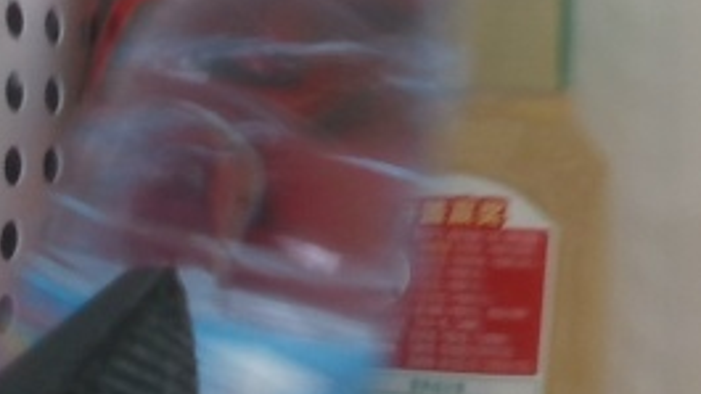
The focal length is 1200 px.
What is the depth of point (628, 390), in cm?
28.5
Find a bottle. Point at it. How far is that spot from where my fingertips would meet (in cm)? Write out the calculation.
Where the fingertips would meet: at (570, 348), depth ~ 11.9 cm
Bottle: at (249, 138), depth ~ 20.0 cm
Forward = object depth - fingertip depth = 20.0 - 11.9 = 8.1 cm
Right of the fingertips ~ -5.1 cm
Down from the fingertips ~ -1.4 cm
Total distance = sqrt(forward**2 + right**2 + down**2) = sqrt(8.1**2 + (-5.1)**2 + (-1.4)**2) = 9.7 cm
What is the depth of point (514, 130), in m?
0.268
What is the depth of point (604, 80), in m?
0.292
